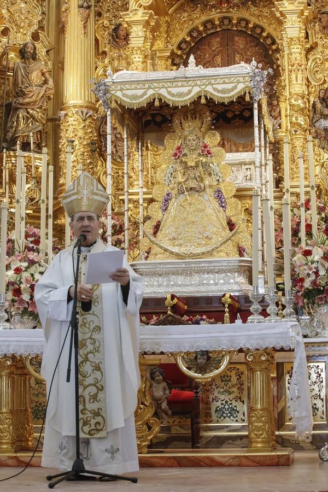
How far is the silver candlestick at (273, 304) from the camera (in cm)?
589.8
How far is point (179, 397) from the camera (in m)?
6.469
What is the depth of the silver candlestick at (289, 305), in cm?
605.5
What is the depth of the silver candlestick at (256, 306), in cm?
593.8
